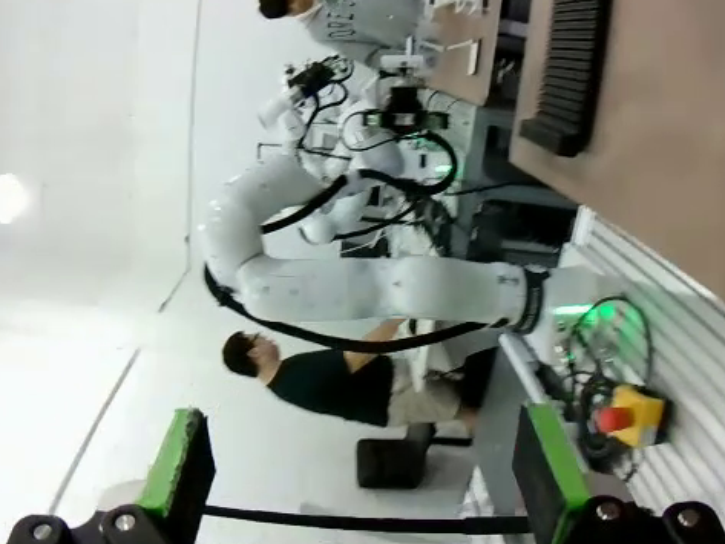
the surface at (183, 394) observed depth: 3.76 metres.
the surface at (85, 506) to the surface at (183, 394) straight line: 1.24 metres.
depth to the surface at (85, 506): 2.63 metres.
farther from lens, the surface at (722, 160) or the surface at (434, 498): The surface at (434, 498).
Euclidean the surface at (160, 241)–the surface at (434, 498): 3.85 metres.
